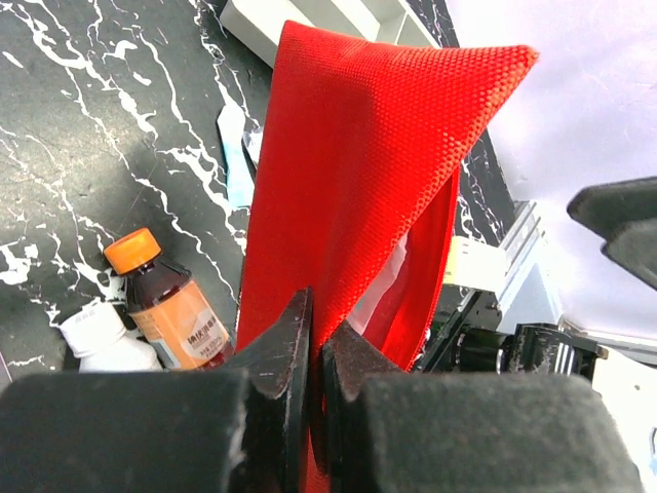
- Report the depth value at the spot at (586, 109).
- Approximately 19.7 in.
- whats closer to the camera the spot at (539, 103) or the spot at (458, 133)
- The spot at (458, 133).
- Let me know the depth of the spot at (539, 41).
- Approximately 19.3 in.
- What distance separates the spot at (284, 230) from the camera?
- Approximately 5.7 in.
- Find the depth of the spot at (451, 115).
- Approximately 3.3 in.
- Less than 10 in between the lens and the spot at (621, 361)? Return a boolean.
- False
